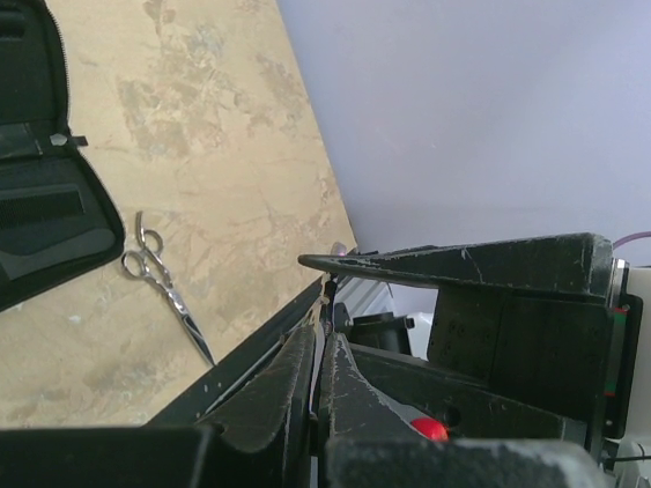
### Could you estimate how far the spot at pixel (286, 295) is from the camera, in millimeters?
603 millimeters from the camera.

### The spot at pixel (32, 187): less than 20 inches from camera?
yes

